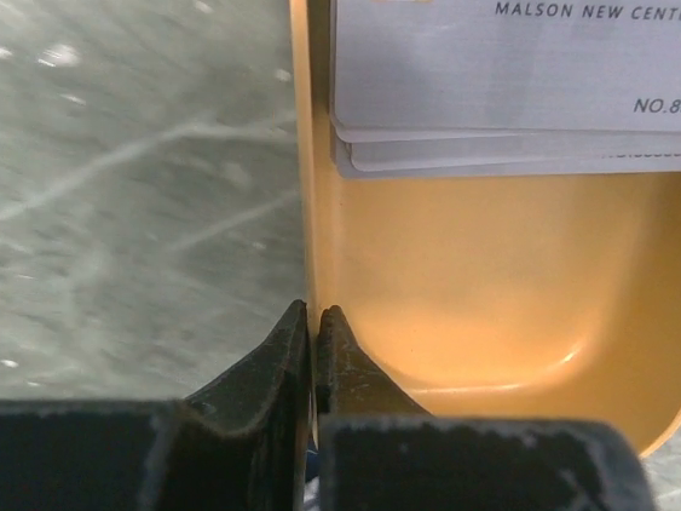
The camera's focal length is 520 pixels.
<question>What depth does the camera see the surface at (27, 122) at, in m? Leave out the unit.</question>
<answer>0.122</answer>
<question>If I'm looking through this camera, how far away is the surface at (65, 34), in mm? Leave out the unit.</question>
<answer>113</answer>
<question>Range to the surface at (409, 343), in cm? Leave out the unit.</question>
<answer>17.5</answer>
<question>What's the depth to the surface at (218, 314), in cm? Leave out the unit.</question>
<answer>16.5</answer>
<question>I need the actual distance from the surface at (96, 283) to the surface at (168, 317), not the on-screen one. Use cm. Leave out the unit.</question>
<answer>2.4</answer>
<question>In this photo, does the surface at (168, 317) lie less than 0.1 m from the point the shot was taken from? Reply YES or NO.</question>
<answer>NO</answer>
